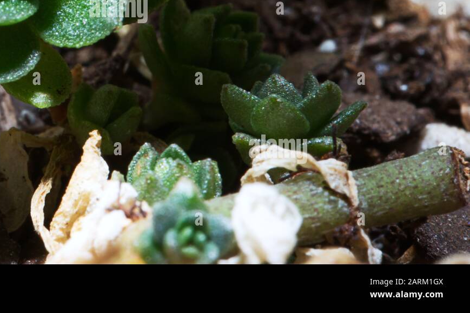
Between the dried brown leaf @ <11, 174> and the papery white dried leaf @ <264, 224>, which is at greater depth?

the dried brown leaf

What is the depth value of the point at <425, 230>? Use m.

about 0.108 m

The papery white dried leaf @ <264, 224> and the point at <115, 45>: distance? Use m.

about 0.054 m

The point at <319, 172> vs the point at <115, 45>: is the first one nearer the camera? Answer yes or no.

yes

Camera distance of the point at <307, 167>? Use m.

about 0.099 m

